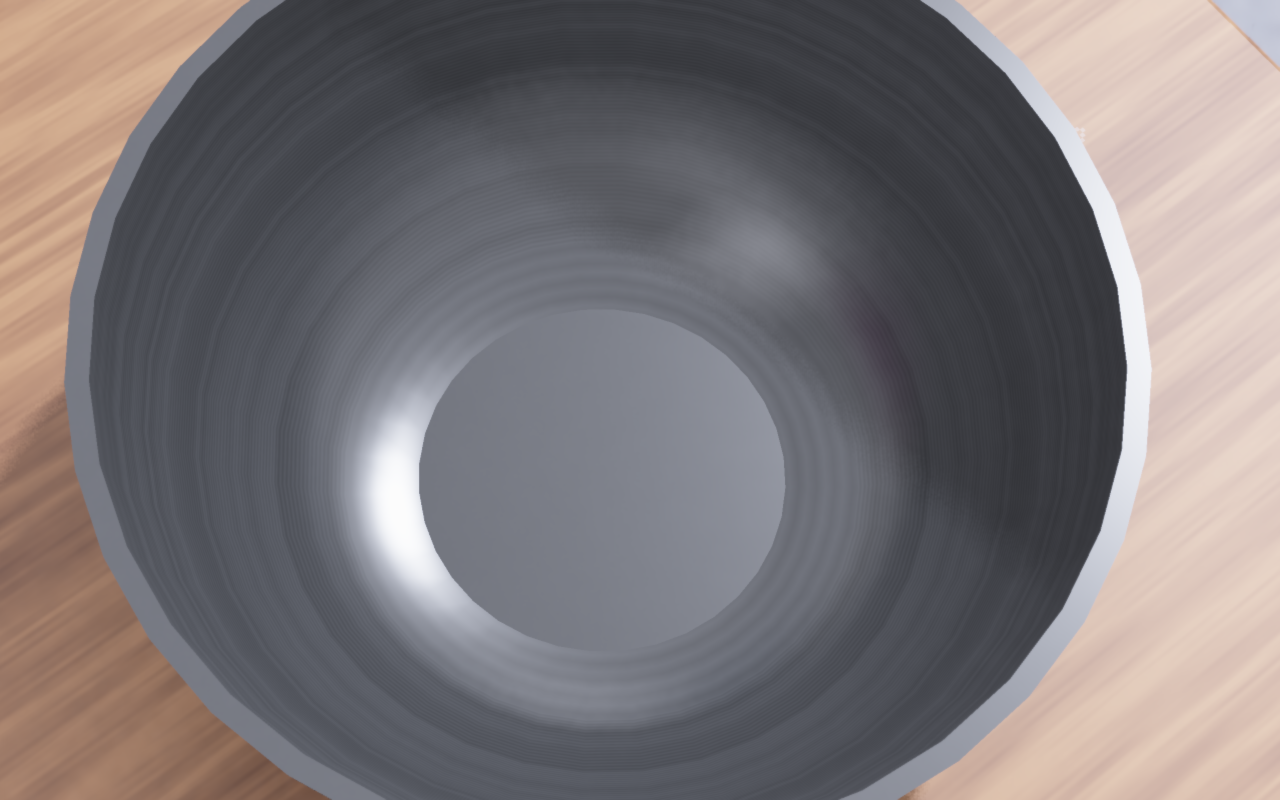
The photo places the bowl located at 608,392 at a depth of 342 millimeters.
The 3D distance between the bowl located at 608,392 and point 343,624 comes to 53 millimeters.
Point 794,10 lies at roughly 327 millimeters from the camera.
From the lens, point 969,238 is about 326 millimeters away.
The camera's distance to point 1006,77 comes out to 308 millimeters.
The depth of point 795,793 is 293 millimeters.
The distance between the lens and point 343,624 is 318 millimeters.
